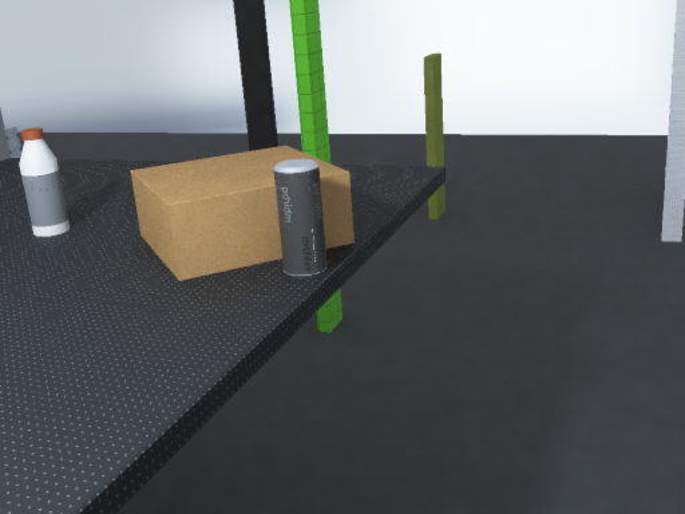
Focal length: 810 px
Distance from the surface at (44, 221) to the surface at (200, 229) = 35 cm
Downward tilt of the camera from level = 19°
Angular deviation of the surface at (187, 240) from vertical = 0°
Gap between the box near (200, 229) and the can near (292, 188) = 3 cm
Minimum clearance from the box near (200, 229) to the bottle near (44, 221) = 13 cm
